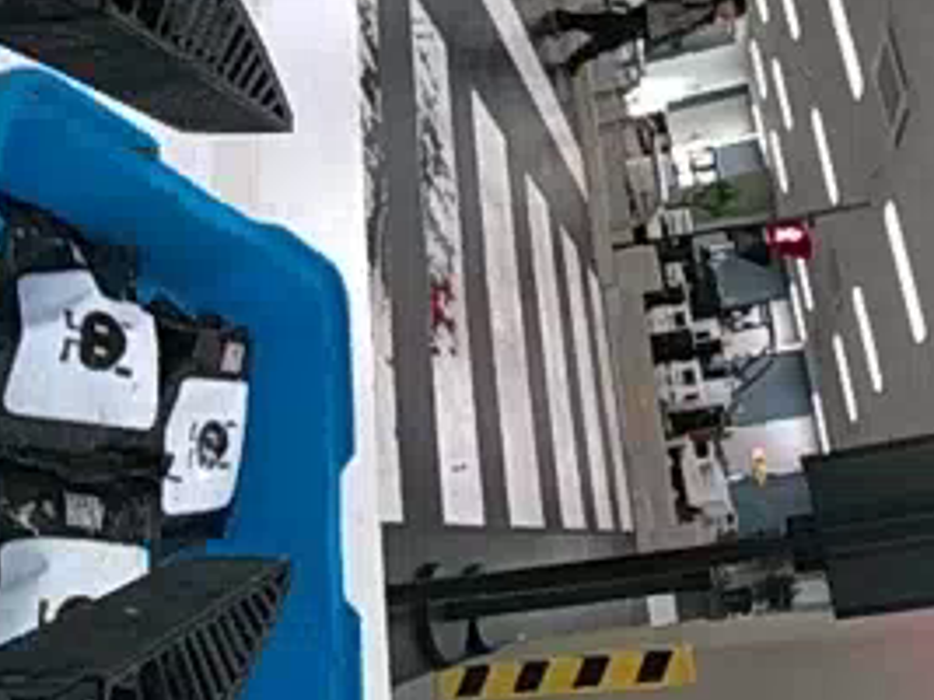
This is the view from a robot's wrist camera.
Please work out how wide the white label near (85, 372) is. approximately 5.0 cm
